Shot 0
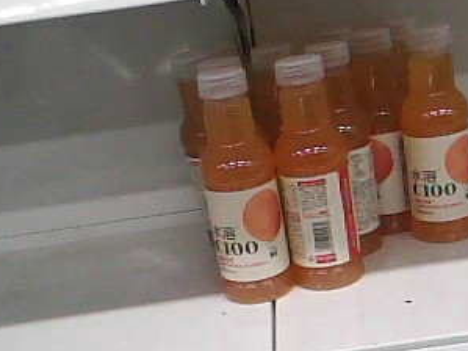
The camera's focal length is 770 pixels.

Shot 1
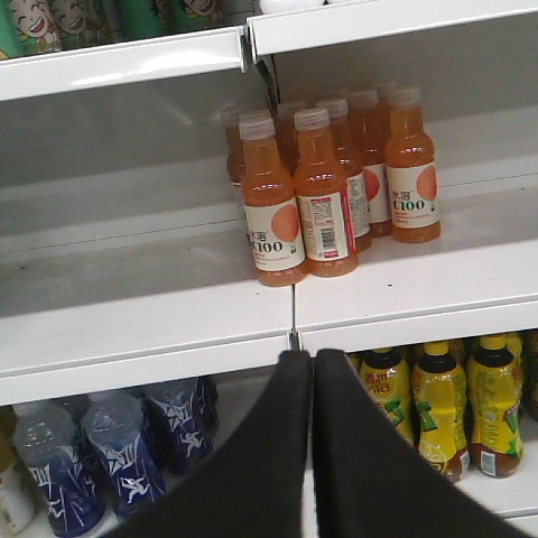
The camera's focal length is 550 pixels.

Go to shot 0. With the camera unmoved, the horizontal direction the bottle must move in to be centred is left.
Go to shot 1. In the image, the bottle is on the right.
